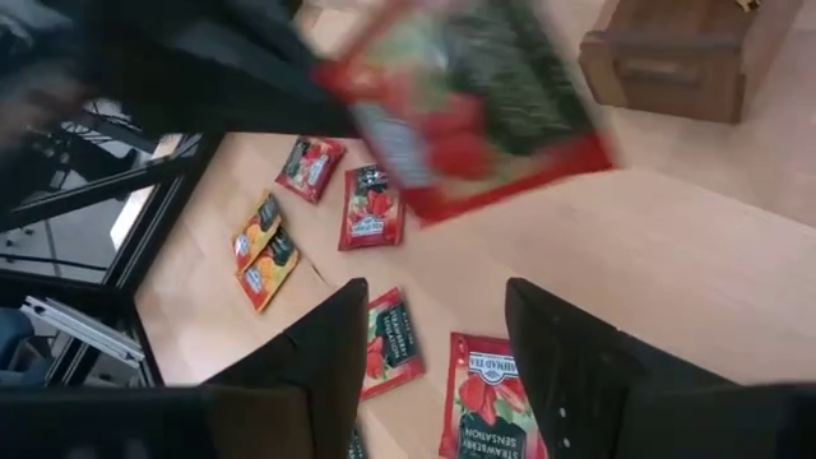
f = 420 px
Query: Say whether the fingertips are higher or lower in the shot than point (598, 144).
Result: lower
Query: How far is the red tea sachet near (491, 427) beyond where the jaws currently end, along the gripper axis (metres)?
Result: 0.090 metres
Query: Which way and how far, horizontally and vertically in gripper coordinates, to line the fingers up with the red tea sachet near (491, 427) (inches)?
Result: right 1.5 inches, down 5.5 inches
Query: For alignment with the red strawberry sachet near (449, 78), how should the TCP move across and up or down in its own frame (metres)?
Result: right 0.001 metres, up 0.054 metres
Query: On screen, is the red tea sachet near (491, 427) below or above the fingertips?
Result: below
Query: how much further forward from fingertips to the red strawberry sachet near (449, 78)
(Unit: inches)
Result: 1.0 inches
